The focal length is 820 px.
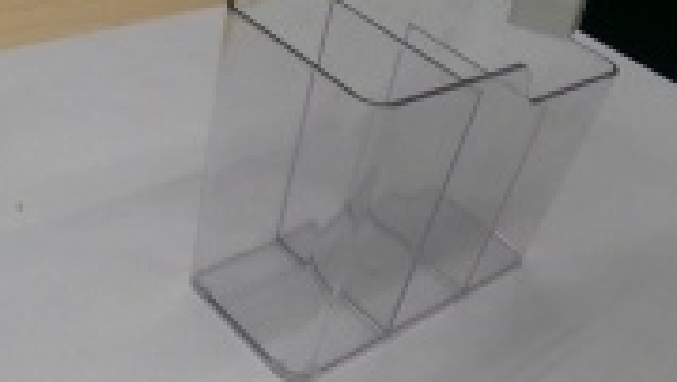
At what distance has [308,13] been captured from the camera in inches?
9.96

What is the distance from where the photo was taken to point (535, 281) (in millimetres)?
326

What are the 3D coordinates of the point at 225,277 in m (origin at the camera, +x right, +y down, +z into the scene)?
(-0.037, 0.028, 0.264)

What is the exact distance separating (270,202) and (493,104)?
68 millimetres

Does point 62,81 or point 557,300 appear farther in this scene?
point 62,81

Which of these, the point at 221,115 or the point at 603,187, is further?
the point at 603,187

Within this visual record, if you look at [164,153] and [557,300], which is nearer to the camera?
[557,300]

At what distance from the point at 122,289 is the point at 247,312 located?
0.151ft

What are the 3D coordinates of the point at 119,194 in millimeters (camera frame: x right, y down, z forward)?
(-84, 2, 313)

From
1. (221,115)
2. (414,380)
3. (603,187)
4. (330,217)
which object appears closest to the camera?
(330,217)

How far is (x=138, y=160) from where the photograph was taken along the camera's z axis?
1.096 ft

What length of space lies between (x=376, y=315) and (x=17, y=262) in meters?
0.122

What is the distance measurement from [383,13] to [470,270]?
0.094 metres

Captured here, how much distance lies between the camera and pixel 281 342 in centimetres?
25.2

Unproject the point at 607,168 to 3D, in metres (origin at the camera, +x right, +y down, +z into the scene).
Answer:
(0.131, -0.010, 0.412)

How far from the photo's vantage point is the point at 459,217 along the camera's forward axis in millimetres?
262

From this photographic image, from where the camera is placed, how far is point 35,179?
12.19 inches

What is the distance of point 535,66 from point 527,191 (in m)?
0.048

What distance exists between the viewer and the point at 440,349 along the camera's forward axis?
282mm

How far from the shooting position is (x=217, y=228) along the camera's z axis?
0.260 m

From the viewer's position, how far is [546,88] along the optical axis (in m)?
0.303

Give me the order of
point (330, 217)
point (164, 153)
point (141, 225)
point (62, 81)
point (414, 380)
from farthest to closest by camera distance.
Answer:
point (62, 81) > point (164, 153) > point (141, 225) > point (414, 380) > point (330, 217)

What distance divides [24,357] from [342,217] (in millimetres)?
107
